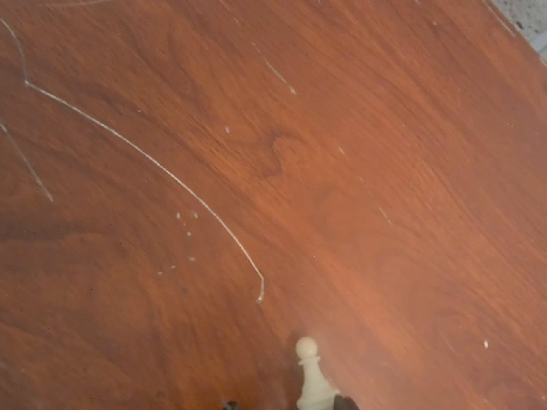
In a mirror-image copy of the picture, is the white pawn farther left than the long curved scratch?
yes
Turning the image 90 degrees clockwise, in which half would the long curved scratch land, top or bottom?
top
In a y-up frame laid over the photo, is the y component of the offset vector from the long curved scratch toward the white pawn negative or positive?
negative
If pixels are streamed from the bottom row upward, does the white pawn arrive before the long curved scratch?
yes
